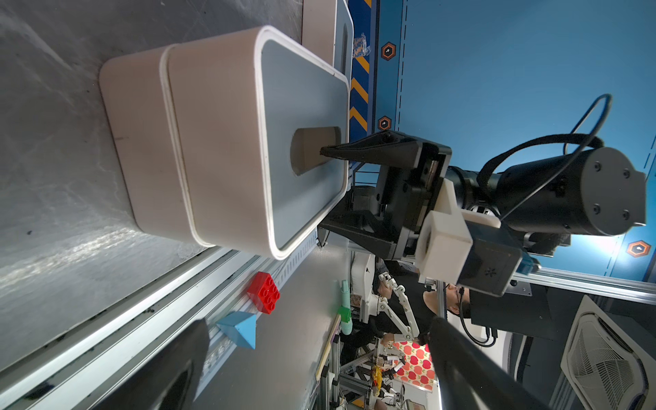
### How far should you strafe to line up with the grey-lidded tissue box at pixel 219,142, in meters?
0.055 left

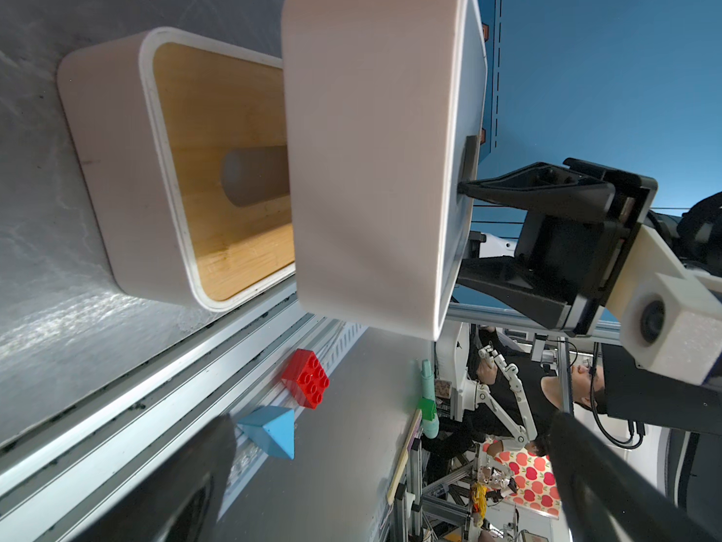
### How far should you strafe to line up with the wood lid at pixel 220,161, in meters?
0.087 left

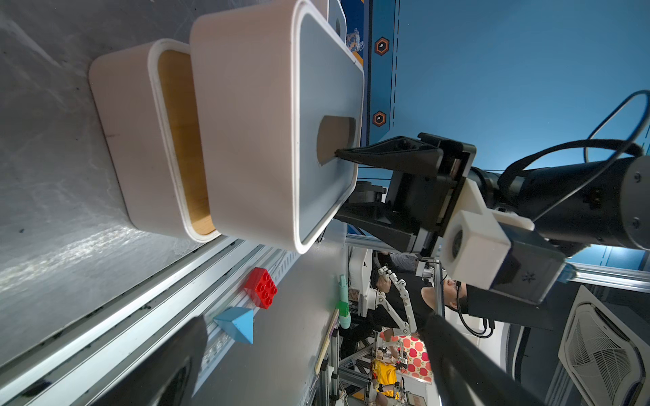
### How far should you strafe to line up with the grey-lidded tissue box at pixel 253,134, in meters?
0.033 left

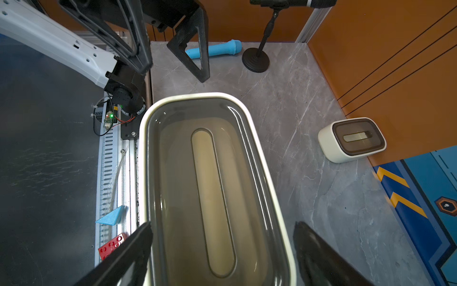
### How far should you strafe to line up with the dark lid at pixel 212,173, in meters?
0.011 left

